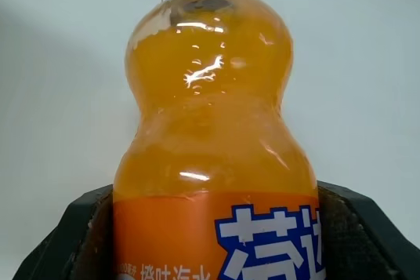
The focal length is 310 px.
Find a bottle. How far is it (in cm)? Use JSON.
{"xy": [210, 172], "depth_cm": 7.0}
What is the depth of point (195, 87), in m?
0.084
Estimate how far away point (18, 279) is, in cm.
6.0
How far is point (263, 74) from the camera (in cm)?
8.8
